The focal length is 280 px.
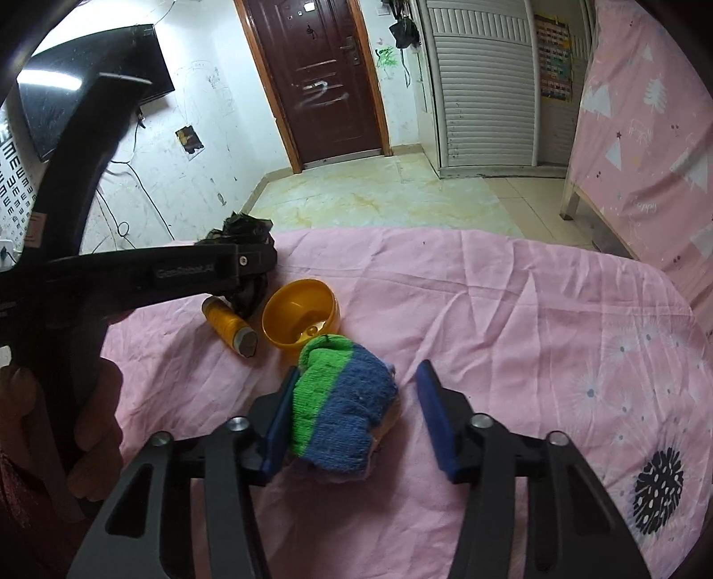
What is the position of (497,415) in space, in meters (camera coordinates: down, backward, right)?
(0.049, -0.102, 0.061)

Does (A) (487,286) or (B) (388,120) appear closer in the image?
(A) (487,286)

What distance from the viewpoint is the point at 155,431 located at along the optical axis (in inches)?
4.89

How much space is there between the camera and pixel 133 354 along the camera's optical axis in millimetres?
170

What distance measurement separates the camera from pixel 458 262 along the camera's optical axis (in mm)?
157

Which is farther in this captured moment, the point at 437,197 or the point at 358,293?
the point at 437,197

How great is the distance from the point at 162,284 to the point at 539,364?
0.559ft

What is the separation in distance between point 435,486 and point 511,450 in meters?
0.04

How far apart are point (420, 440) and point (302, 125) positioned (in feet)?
8.19

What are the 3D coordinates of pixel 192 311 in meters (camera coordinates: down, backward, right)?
(0.006, -0.185, -0.129)

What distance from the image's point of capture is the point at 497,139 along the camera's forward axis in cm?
142.6

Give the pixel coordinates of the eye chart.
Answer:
(10, 178)

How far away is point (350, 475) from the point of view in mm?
86

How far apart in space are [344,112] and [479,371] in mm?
2398

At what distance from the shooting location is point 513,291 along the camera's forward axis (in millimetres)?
137

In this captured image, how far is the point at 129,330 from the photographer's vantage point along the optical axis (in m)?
0.19

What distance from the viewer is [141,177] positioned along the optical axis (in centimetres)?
89.1

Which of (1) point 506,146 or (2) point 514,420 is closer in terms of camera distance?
(2) point 514,420
